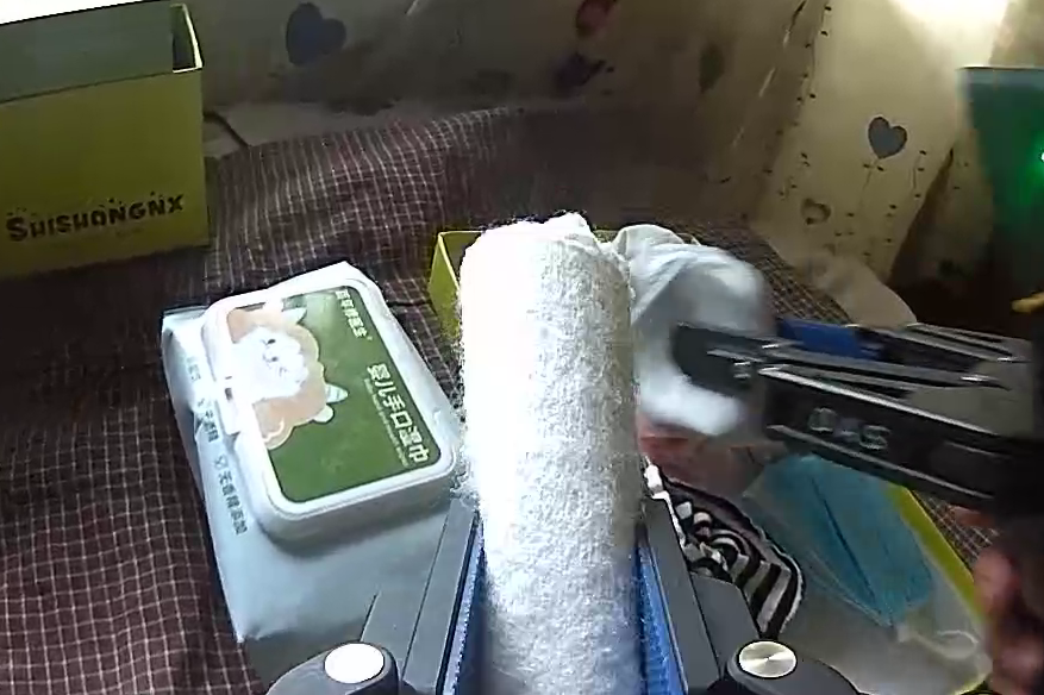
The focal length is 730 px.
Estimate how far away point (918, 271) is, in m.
0.940
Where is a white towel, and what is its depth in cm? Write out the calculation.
Location: (551, 443)
Edges: (476, 499), (640, 493)
Size in pixels = sqrt((640 - 476)^2 + (499 - 493)^2) = 164 px
Actual size: about 2.6 cm
Distance from the camera = focal length * actual size / size in pixels = 730 * 2.6 / 164 = 11.6 cm
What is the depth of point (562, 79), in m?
0.628
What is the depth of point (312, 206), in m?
0.363
